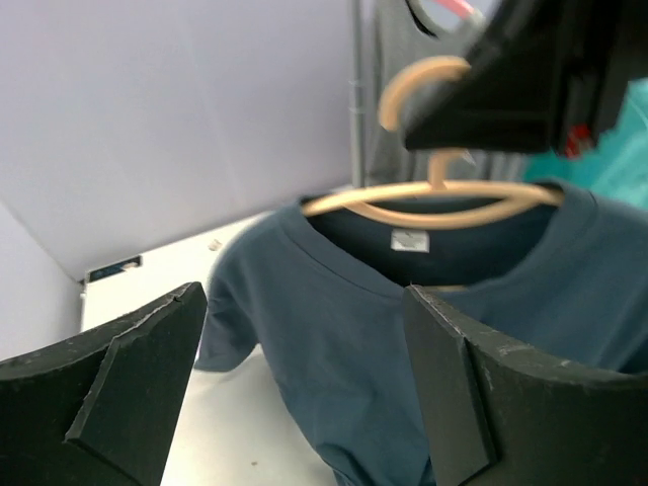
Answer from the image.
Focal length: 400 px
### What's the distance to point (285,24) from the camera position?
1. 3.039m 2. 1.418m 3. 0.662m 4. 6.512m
3

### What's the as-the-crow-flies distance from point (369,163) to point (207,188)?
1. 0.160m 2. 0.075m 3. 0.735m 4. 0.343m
4

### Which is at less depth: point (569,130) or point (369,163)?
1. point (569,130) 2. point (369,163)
1

